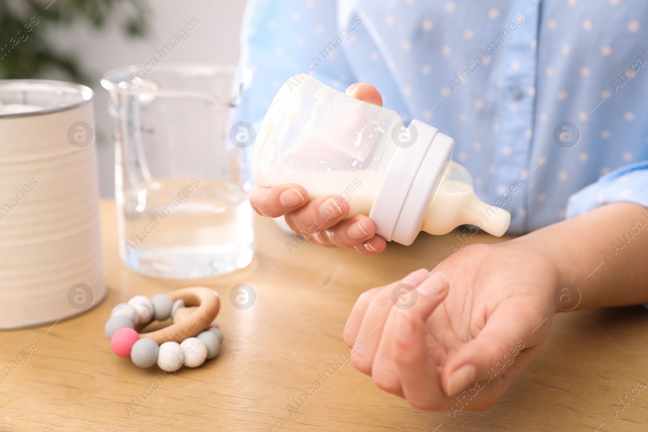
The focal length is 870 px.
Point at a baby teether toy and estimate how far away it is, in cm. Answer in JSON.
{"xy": [171, 338], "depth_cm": 47.9}
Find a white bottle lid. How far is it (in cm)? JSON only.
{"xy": [410, 182], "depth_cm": 42.5}
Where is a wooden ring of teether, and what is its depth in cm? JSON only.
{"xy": [192, 319], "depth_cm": 48.2}
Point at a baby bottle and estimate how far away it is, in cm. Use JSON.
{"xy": [369, 163], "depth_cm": 44.6}
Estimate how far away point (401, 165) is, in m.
0.43
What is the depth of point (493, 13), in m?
0.61
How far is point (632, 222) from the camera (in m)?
0.53
